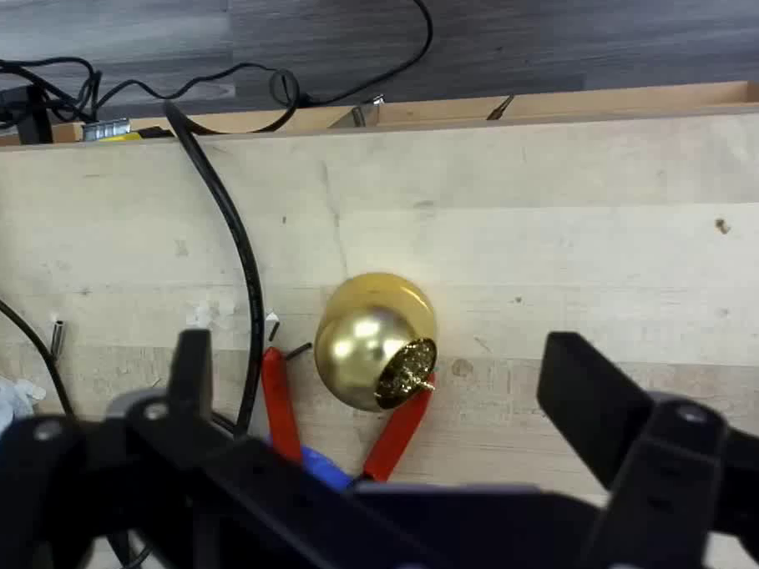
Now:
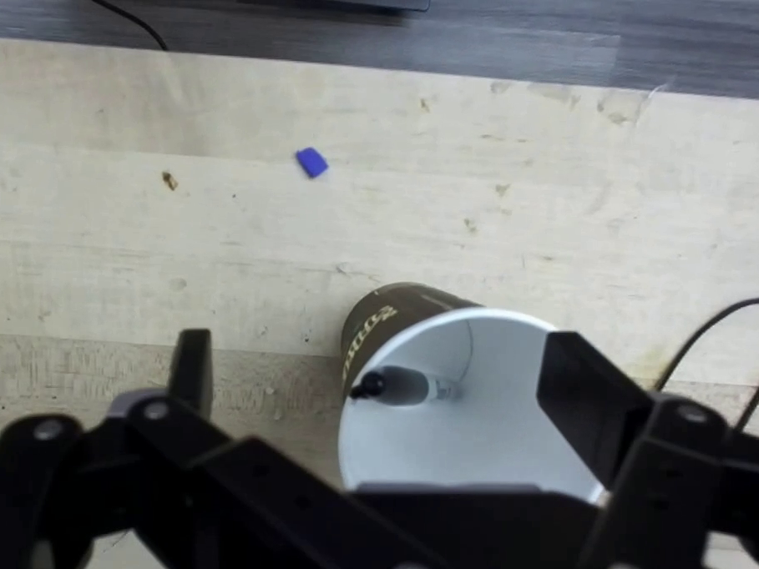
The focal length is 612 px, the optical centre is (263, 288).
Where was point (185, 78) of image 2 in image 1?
[751, 135]
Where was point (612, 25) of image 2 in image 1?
out of view
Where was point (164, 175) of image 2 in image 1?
[718, 221]
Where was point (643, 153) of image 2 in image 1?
out of view
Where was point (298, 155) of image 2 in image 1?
out of view
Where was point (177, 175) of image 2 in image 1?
[731, 220]
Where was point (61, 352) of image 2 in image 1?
hidden
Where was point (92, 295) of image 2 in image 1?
[633, 326]
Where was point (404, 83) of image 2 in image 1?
out of view
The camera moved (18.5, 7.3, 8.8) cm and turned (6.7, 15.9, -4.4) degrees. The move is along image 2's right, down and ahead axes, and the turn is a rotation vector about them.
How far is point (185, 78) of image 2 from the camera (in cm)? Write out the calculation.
Same point in image 1: (751, 135)
Lens distortion: small
Corrected for the turn = (751, 135) rotated by (-6.7, -15.9, 4.4) degrees = (519, 252)
Shift in x = 519 − 185 = 334 px
Pixels from centre = 519 − 263 = 256 px
Depth = (focal length × move right − pixels from centre × move ahead) / shift = (612 × 18.5 − 256 × 8.8) / 334 = (11322 − 2252.8) / 334 = 9069.2 / 334 = 27.2 cm
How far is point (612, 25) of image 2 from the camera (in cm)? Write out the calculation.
Same point in image 1: out of view, so can't triangulate
Depth by eye ≈ 121.3 cm
